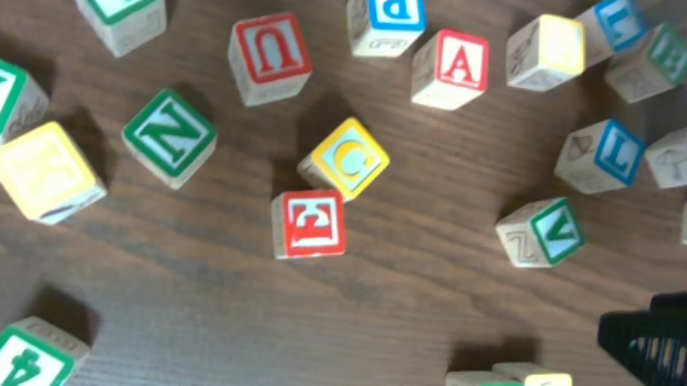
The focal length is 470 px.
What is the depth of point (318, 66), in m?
0.250
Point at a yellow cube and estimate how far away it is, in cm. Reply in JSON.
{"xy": [341, 167], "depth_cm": 22.0}
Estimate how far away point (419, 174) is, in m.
0.264
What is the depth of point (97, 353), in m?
0.216
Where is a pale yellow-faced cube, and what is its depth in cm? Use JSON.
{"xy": [40, 167], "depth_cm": 18.5}
